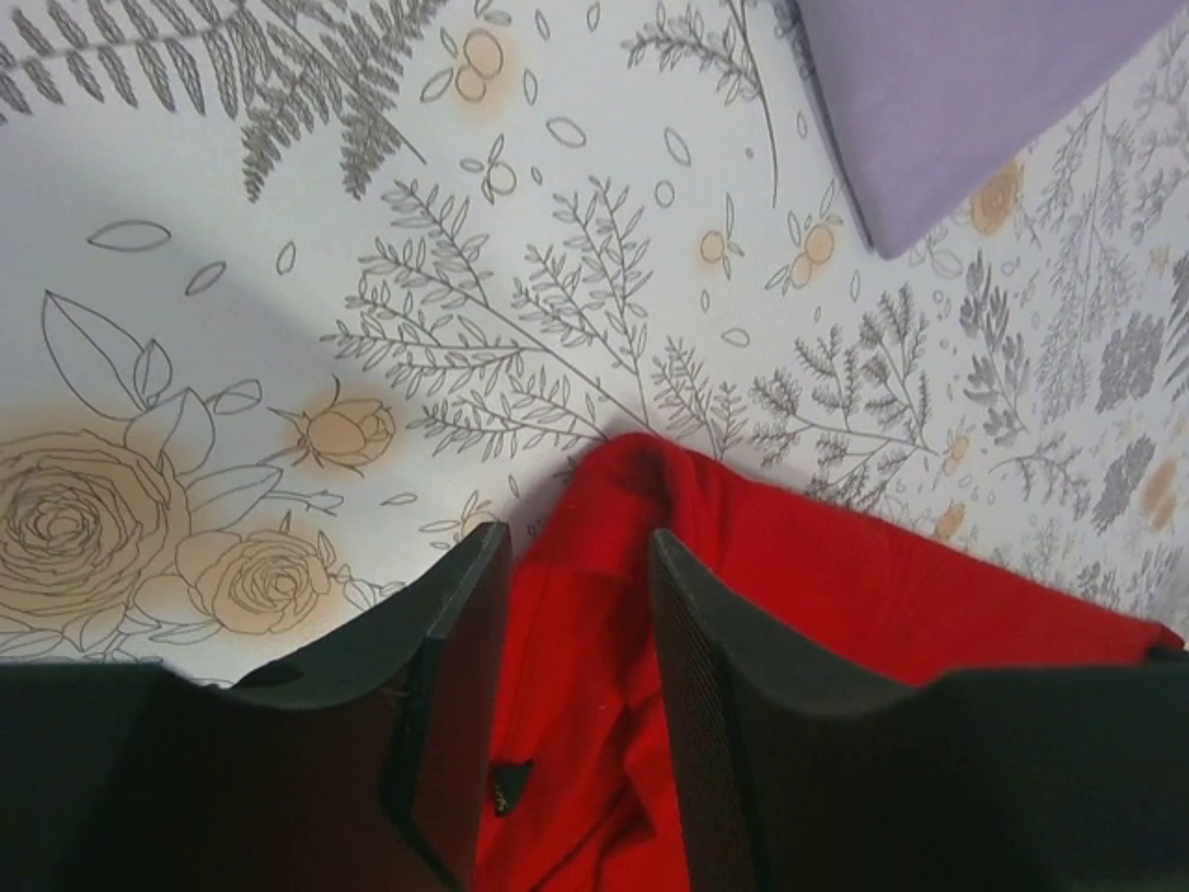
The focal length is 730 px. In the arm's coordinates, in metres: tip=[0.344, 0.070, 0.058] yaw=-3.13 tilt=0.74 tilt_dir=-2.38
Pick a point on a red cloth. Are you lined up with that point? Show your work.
Red cloth: at (911, 608)
Spot straight below the gripper: (479, 467)
Gap right in the image ~ 0.195 m
Gap up in the image ~ -0.111 m
Image right, in the arm's axes = (cos(yaw), sin(yaw)) = (cos(-3.13), sin(-3.13)) = (-1.000, -0.012)
Image up, in the arm's axes = (-sin(yaw), cos(yaw)) = (0.012, -1.000)
Move = gap right * image right + gap up * image up = 0.195 * (-1.000, -0.012) + (-0.111) * (0.012, -1.000) = (-0.196, 0.109) m
Target = tip + move = (0.344, 0.070) + (-0.196, 0.109) = (0.148, 0.179) m
Length of the move = sqrt((-0.196)**2 + 0.109**2) = 0.224 m
Lined up (within 0.02 m)? 0.224 >= 0.02, so no
